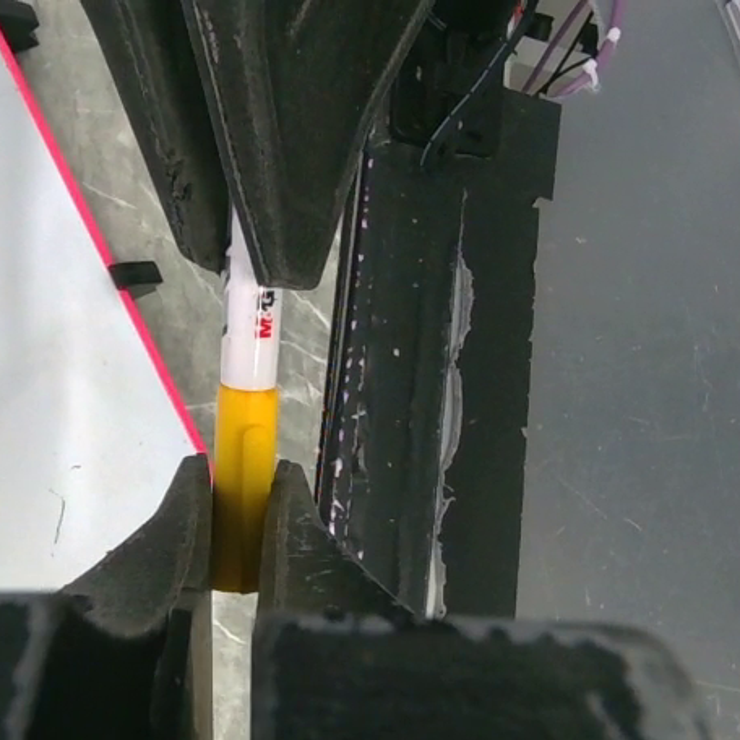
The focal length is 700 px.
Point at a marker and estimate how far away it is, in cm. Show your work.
Location: (247, 396)
Endpoints: (217, 400), (275, 404)
Apparent span = sqrt((275 - 217)^2 + (404 - 400)^2) = 58 px
Actual span ≈ 1.0 cm
Distance = focal length * actual span / apparent span = 700 * 1.0 / 58 = 12.1 cm
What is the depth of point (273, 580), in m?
0.084
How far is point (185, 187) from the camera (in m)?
0.107
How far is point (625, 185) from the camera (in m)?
0.455
